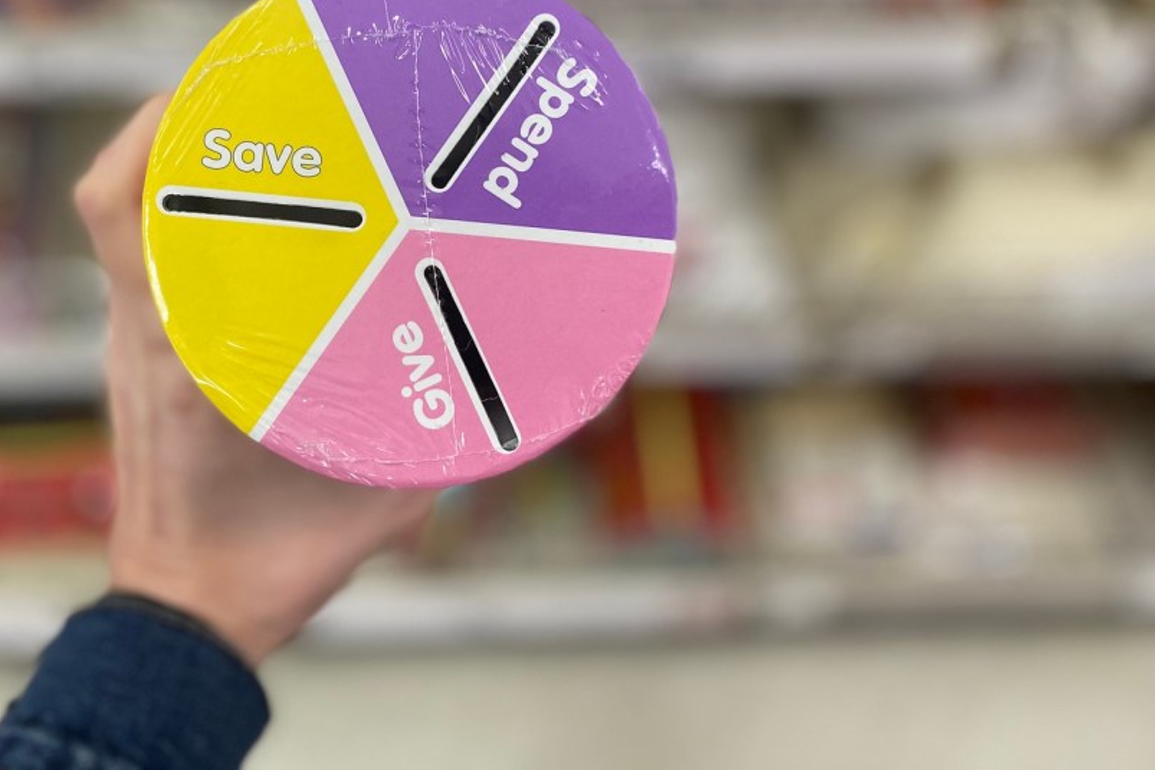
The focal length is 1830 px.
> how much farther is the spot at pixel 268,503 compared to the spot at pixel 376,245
5.4 centimetres.
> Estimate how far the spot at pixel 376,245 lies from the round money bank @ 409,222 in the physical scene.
0.7 centimetres.
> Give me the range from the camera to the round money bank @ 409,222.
34.0 centimetres.
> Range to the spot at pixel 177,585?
39.0 centimetres.
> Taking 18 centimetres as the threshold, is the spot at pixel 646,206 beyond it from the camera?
Yes.
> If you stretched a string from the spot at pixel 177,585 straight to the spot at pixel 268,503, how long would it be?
2.6 centimetres.
